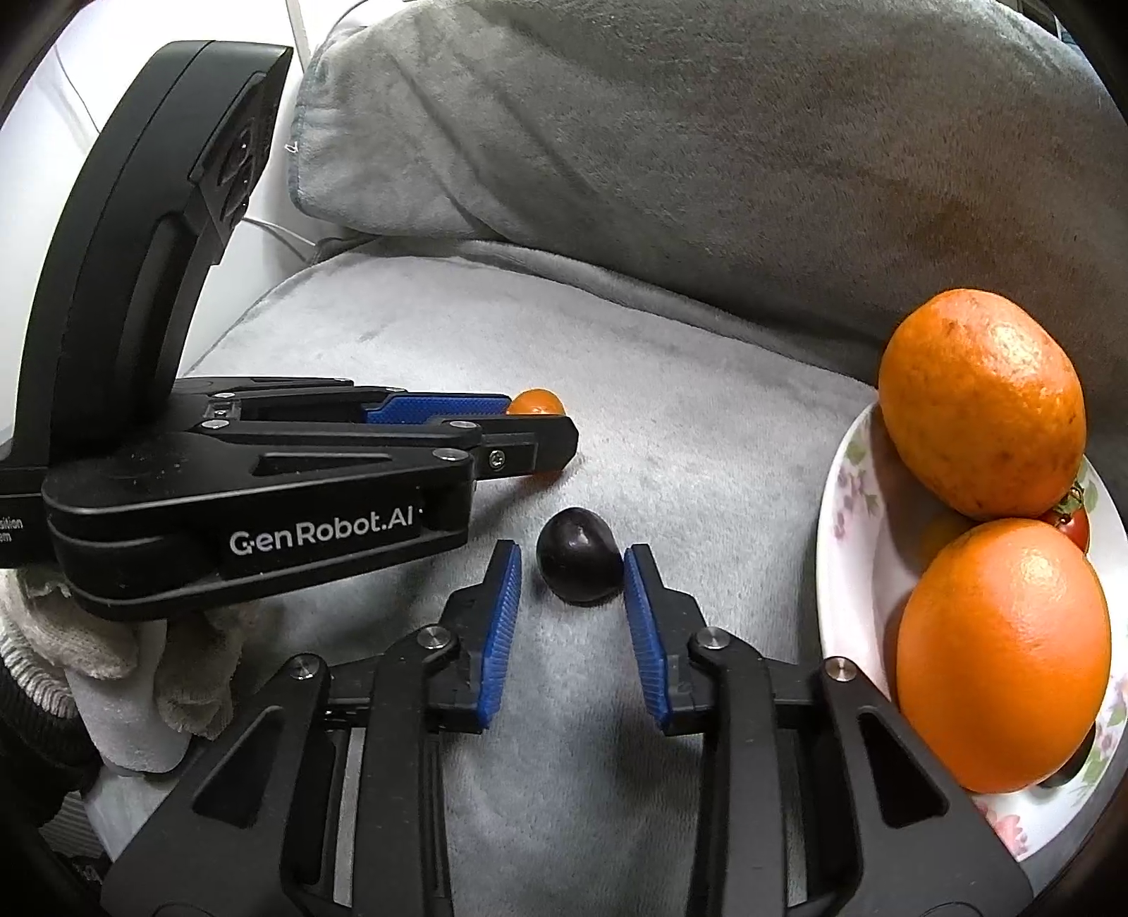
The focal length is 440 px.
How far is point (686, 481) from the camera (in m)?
0.146
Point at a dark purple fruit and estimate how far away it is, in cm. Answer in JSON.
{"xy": [579, 565], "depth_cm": 11.3}
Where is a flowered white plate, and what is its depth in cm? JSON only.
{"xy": [846, 565], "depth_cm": 9.4}
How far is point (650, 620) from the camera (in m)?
0.085
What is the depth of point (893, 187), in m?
0.097
